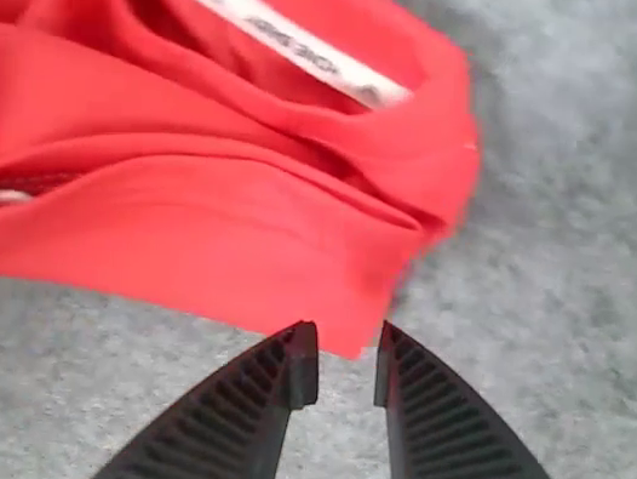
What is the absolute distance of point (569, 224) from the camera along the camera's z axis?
169 millimetres

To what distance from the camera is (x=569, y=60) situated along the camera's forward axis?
150 millimetres

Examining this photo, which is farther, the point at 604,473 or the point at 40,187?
the point at 604,473

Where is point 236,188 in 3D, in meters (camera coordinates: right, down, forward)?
(-0.023, -0.015, 0.159)

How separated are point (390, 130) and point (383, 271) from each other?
0.04 meters

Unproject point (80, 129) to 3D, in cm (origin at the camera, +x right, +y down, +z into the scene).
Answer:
(-6.5, -3.0, 15.3)

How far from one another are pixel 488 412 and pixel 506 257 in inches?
3.38

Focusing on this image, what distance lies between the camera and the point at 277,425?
0.11m

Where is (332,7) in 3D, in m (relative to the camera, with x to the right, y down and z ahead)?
(0.004, -0.058, 0.139)

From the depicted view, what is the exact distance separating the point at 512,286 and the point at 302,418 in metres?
0.09

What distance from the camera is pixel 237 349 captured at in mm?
193

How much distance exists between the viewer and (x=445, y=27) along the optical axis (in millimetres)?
148

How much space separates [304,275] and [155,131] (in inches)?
2.40

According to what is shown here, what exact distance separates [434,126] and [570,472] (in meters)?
0.15

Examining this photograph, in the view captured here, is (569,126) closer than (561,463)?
Yes

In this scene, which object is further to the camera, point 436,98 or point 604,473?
point 604,473

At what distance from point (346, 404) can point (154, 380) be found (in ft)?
0.23

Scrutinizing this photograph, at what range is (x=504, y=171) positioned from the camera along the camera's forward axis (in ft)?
0.54

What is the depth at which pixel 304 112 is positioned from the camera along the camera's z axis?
0.489ft

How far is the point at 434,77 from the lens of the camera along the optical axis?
138 mm

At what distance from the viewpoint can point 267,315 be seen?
0.588 ft
